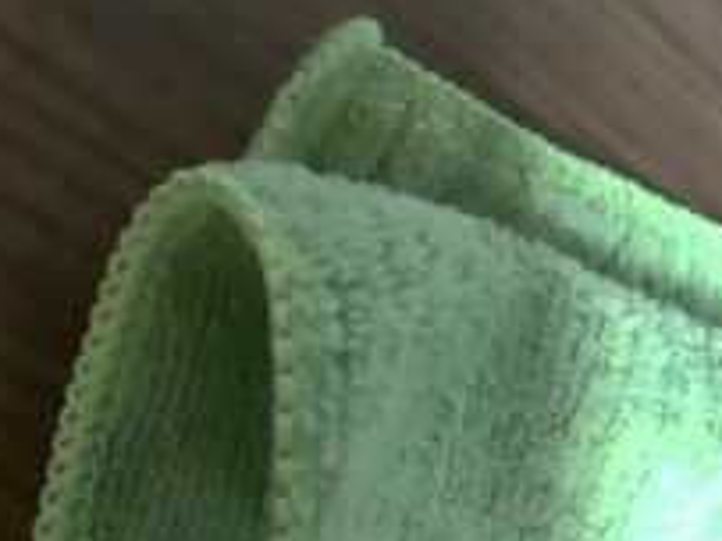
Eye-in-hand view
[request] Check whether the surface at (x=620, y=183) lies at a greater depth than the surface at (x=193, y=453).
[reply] yes
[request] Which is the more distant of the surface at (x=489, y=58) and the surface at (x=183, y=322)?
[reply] the surface at (x=489, y=58)
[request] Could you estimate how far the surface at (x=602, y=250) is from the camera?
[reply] 16.1 centimeters
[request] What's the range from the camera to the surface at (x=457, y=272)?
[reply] 12.8 centimeters
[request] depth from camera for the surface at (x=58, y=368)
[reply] 12.2 centimeters
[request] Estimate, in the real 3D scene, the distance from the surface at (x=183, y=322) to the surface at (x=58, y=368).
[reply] 1.6 centimeters
